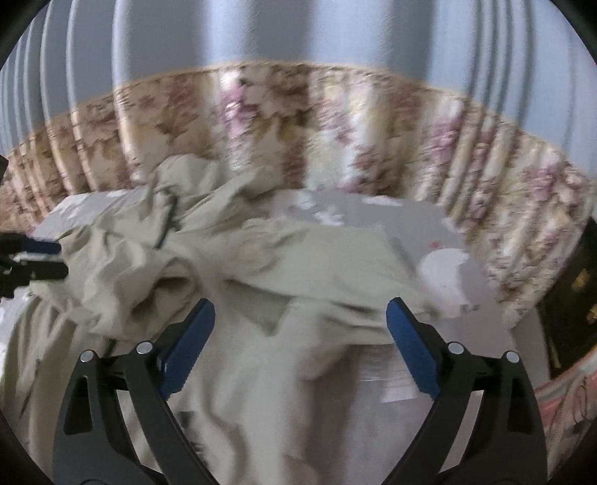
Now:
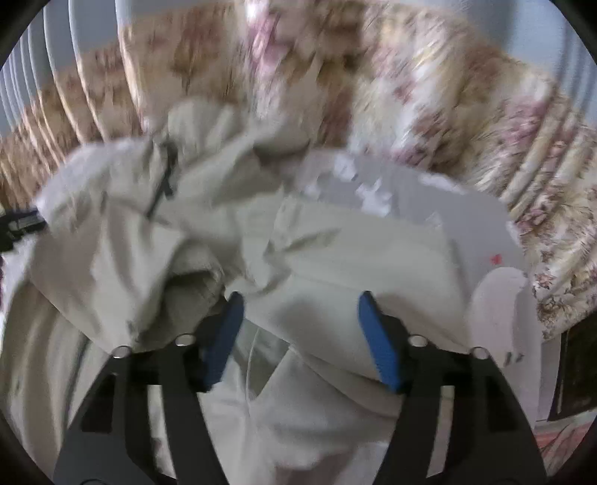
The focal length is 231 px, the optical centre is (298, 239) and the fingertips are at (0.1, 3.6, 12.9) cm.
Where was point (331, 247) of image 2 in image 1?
[298, 252]
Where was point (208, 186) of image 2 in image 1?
[208, 221]
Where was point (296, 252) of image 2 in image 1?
[272, 258]
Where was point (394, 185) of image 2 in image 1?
[344, 208]
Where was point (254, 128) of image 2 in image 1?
[235, 177]
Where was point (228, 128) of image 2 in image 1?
[215, 178]
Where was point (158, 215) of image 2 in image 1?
[167, 243]
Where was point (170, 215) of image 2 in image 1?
[178, 243]
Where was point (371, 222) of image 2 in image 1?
[327, 232]
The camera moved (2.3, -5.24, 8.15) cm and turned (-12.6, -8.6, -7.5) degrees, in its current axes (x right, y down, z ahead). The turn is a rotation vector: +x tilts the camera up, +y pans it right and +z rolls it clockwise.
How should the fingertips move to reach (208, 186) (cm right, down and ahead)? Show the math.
In image 1: (208, 221)
Lens distortion: small
Corrected for the turn = (208, 221) rotated by (12.6, 8.6, 7.5) degrees = (249, 161)
Disparity in x = 249 − 208 = 41 px
Pixels from centre = 249 − 298 = -49 px
Depth = (focal length × move right − pixels from centre × move ahead) / disparity = (231 × 2.3 − (-49) × 8.15) / 41 = (531.3 − (-399.35)) / 41 = 930.65 / 41 = 22.7 cm
Right of the camera ≈ -9.5 cm
Down from the camera ≈ -5.6 cm
Offset = (right, down, depth) − fingertips = (-9.5, -5.6, 22.7) − (0.1, 3.6, 12.9) = (-9.6, -9.2, 9.8) cm
Would closing now pinch that exact spot? no
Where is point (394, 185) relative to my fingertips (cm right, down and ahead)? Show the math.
In image 1: (344, 208)
Lens distortion: too large to triangulate
Estimated depth ≈ 27.2 cm
Right of the camera ≈ 12.3 cm
Down from the camera ≈ -6.8 cm
Offset = (right, down, depth) − fingertips = (12.3, -6.8, 27.2) − (0.1, 3.6, 12.9) = (12.2, -10.4, 14.3) cm
Would closing now pinch that exact spot? no
